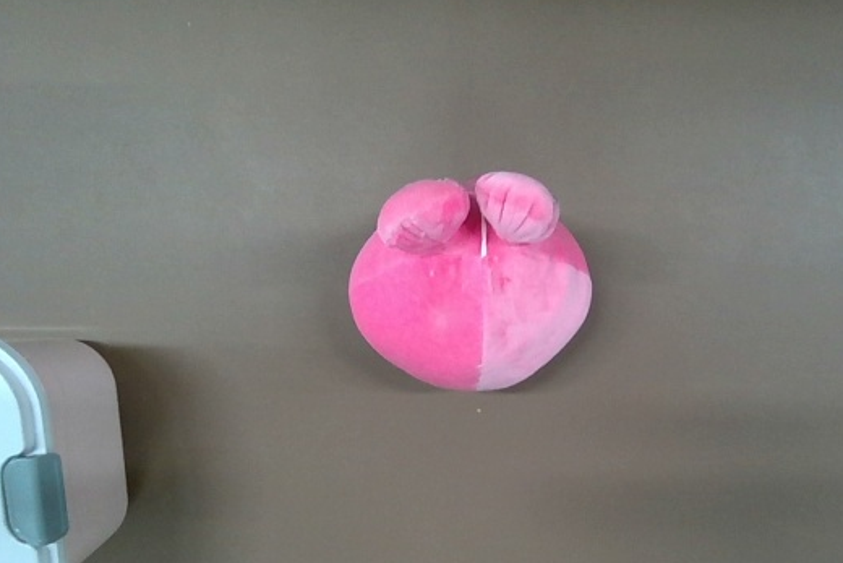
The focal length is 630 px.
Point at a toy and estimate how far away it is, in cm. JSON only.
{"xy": [469, 279], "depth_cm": 42.0}
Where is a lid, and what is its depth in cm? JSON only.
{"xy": [12, 513], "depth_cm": 43.9}
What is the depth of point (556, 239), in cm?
45.6
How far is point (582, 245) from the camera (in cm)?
55.9
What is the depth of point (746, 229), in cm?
55.5
